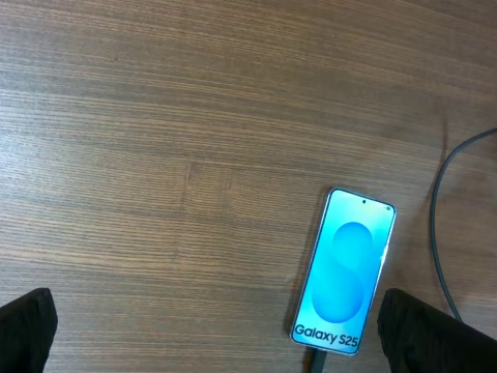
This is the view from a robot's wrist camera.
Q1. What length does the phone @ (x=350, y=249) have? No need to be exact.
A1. Approx. 15 cm

